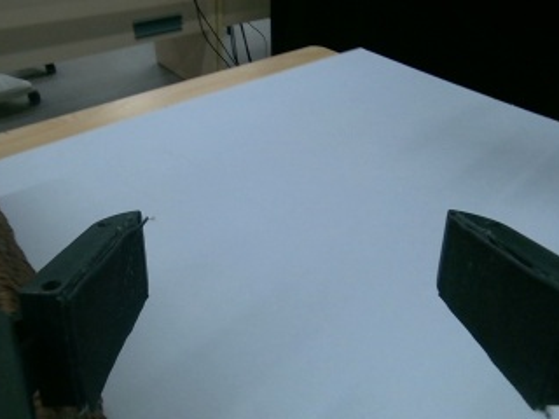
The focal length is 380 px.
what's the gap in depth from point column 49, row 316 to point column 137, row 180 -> 30.1 centimeters
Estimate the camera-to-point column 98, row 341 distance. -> 7.2 centimeters
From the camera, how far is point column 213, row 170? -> 38.5 centimeters
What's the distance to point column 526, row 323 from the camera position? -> 7.3 centimeters
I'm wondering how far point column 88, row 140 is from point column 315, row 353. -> 33.3 centimeters
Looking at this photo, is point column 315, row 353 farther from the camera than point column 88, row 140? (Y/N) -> N
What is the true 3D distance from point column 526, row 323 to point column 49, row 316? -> 8.6 centimeters
